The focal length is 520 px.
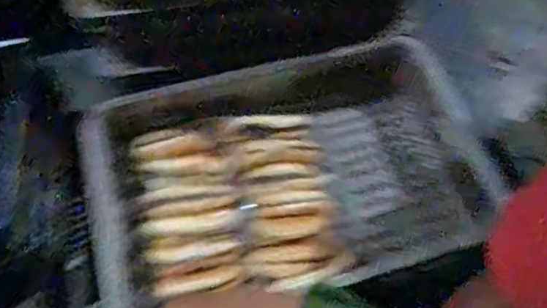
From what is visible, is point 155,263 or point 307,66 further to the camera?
point 307,66

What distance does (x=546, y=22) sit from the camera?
0.966 metres

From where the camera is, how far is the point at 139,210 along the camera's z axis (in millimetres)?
880

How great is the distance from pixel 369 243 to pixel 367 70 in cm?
33.3

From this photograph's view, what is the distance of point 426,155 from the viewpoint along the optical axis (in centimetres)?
98.6

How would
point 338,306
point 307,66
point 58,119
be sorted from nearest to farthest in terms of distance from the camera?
point 338,306 < point 58,119 < point 307,66

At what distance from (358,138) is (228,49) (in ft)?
0.981

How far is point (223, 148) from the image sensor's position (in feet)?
3.075

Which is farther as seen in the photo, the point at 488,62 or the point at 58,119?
the point at 488,62

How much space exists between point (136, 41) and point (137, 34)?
1.4 cm

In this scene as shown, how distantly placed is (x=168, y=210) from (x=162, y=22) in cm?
32.9

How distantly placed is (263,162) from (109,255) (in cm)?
28.9

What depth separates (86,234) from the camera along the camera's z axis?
841 mm

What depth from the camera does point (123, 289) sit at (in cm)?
81.5

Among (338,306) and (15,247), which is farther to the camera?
(15,247)

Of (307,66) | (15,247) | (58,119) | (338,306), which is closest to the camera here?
(338,306)

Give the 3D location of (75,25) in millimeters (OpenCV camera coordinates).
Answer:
(-341, -222, 930)

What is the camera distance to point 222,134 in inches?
37.14

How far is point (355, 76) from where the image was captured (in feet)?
3.313

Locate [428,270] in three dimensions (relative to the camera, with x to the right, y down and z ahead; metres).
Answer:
(0.222, 0.167, 0.736)

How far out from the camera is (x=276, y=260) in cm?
83.6

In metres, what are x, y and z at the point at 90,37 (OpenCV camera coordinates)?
(-0.319, -0.205, 0.943)

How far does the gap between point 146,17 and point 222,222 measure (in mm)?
378
